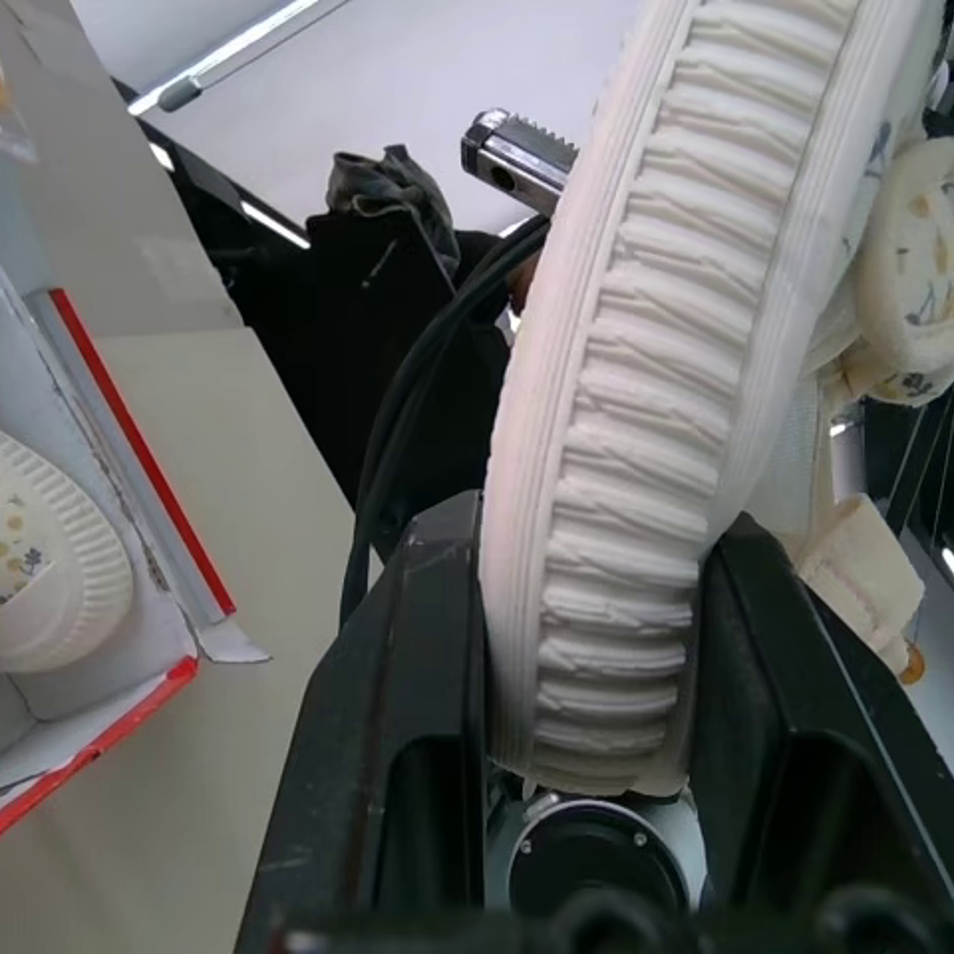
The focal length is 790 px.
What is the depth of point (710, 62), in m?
0.069
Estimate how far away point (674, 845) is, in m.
0.242
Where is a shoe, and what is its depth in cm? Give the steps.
Position in the image: (752, 118)
Edge pixels: (526, 316), (786, 408)
Apparent size = sqrt((786 - 526)**2 + (408 - 316)**2) = 276 px
Physical size ~ 2.5 cm
Depth = focal length * physical size / apparent size = 790 * 2.5 / 276 = 7.2 cm
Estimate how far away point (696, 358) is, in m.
0.068
